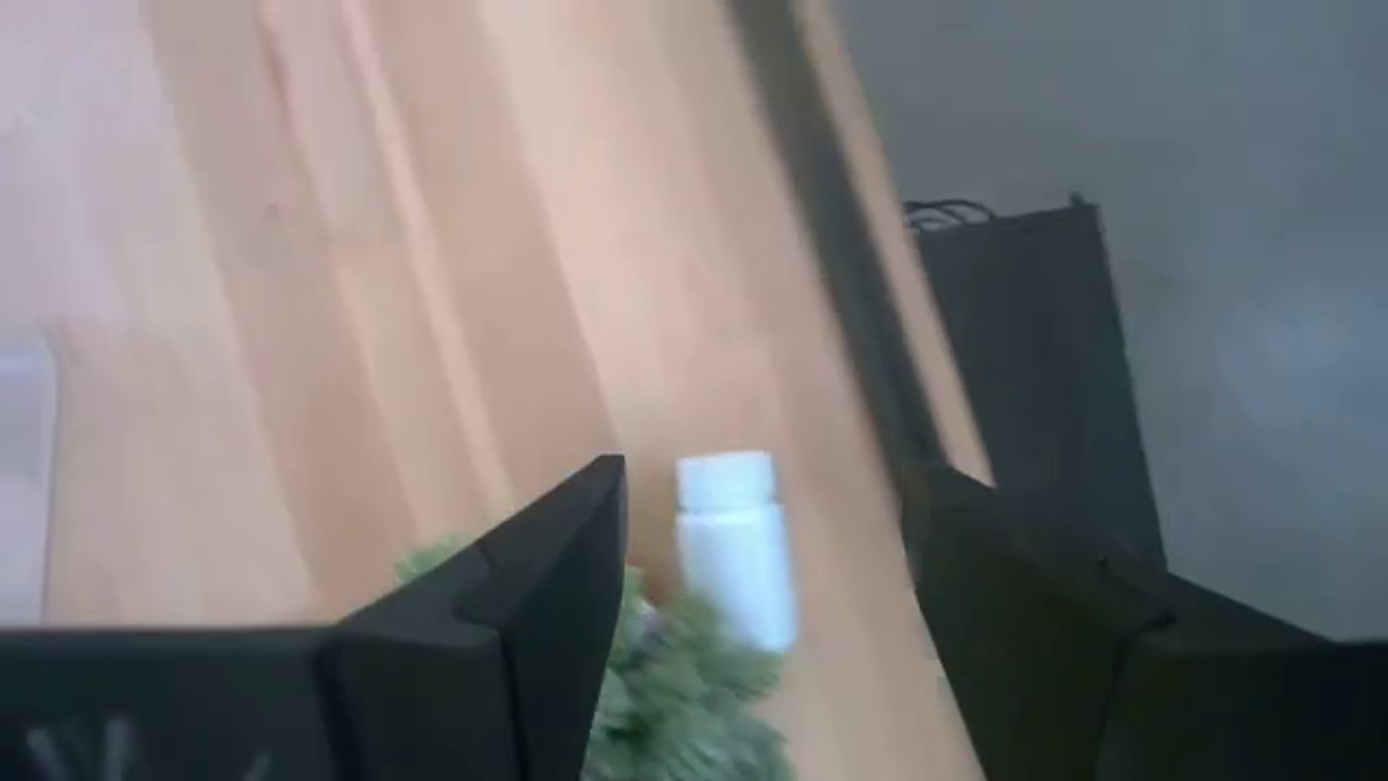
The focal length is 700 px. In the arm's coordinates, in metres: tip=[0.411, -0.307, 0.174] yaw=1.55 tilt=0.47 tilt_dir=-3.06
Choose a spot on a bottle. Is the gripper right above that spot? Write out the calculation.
Bottle: pixel (729, 528)
Going straight down, the gripper lands at: (740, 481)
Error right in the picture ≈ -0.005 m
Error up in the picture ≈ -0.017 m
Picture right, in the arm's axes = (cos(yaw), sin(yaw)) = (cos(1.55), sin(1.55)) = (0.021, 1.000)
Picture up, in the arm's axes = (-sin(yaw), cos(yaw)) = (-1.000, 0.021)
Move = error right · picture right + error up · picture up = -0.005 · (0.021, 1.000) + (-0.017) · (-1.000, 0.021) = (0.017, -0.005) m
Target = tip + move = (0.411, -0.307) + (0.017, -0.005) = (0.428, -0.312) m
Distance to move = √(0.017² + (-0.005)²) = 0.018 m
Lined up (within 0.02 m)? 0.018 < 0.02, so yes
